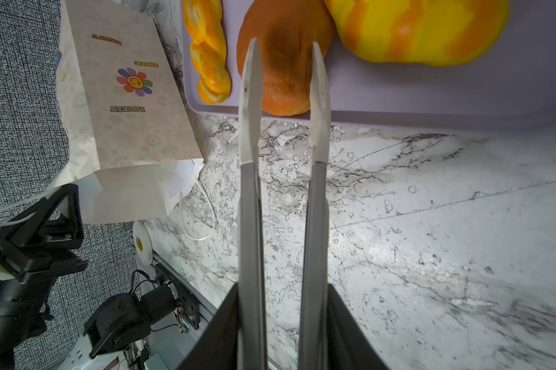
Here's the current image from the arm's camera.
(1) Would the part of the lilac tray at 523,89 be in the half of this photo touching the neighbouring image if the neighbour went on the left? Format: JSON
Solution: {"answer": "no"}
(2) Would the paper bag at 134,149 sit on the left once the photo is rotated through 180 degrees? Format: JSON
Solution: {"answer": "no"}
